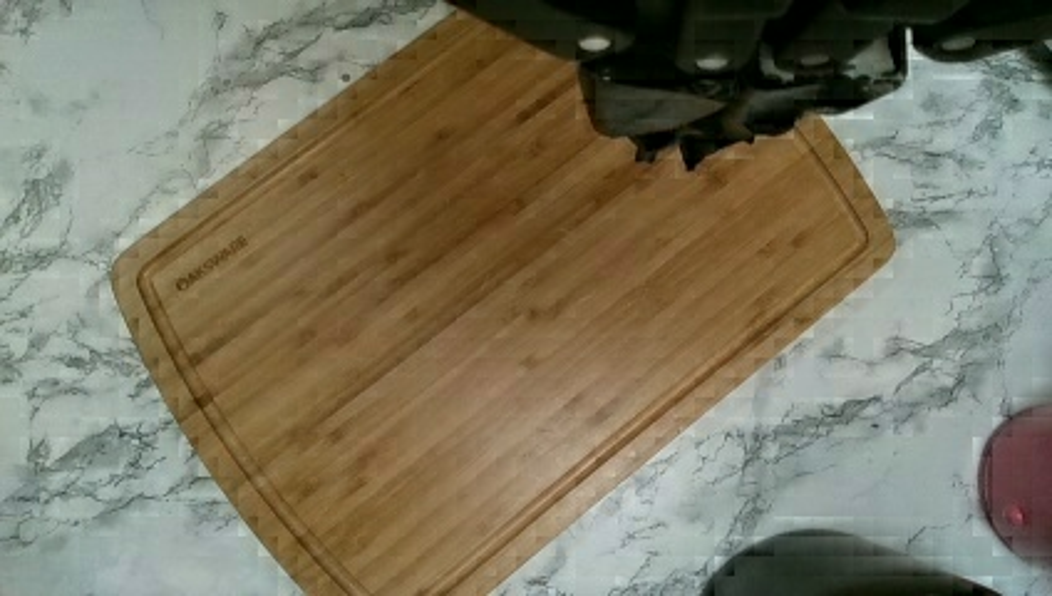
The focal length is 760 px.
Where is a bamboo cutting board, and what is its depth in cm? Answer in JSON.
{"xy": [497, 309], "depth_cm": 46.3}
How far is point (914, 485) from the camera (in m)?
0.463
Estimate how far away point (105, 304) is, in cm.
47.9
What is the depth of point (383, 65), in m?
0.491
